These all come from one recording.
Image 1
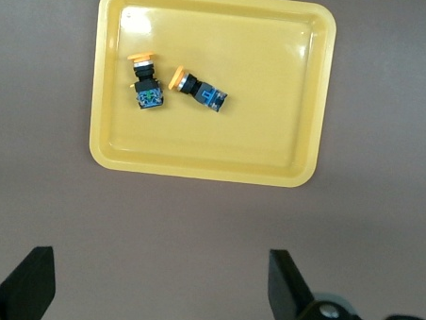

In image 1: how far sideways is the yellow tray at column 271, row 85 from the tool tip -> Right by 14.0 cm
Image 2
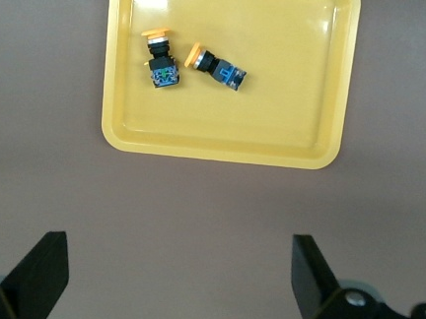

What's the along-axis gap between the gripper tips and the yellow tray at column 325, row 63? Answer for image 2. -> 39.3 cm
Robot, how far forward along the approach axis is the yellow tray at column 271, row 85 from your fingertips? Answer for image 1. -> 39.7 cm
